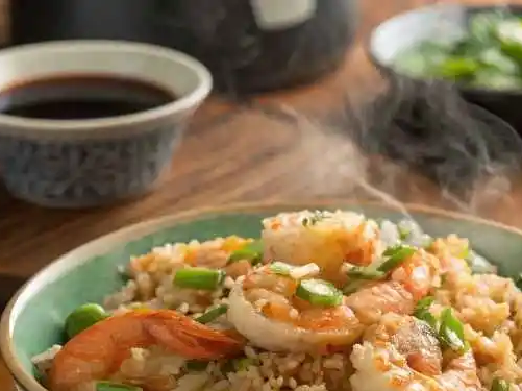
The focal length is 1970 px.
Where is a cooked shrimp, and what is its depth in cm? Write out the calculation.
Location: (120, 344)
Edge pixels: (50, 370), (232, 335)
Apparent size = sqrt((232 - 50)^2 + (370 - 335)^2) = 185 px
True size: about 5.3 cm
Depth = focal length * true size / apparent size = 1970 * 5.3 / 185 = 56.4 cm
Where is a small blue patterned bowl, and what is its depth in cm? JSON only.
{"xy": [79, 142], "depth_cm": 76.9}
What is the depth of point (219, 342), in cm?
55.9
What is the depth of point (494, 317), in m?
0.58
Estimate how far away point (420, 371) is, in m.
0.55
